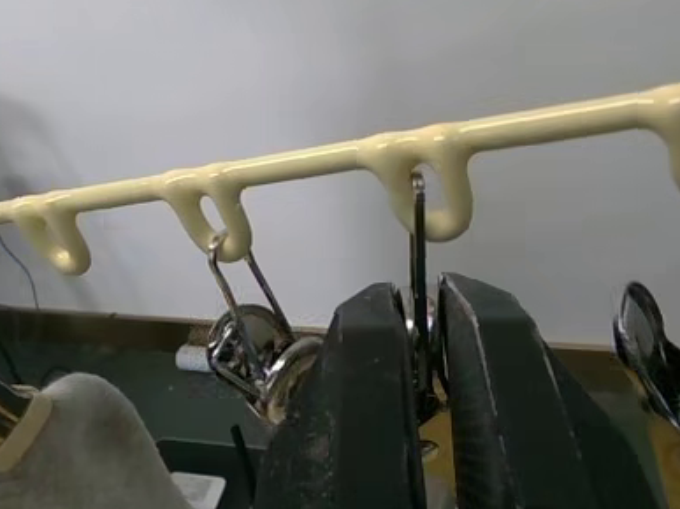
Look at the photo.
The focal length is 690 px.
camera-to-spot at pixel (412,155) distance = 10.7 cm
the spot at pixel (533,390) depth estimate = 7.3 cm
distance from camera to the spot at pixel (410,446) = 6.6 cm
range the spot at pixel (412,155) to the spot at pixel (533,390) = 4.7 cm
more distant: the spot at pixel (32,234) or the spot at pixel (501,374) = the spot at pixel (32,234)
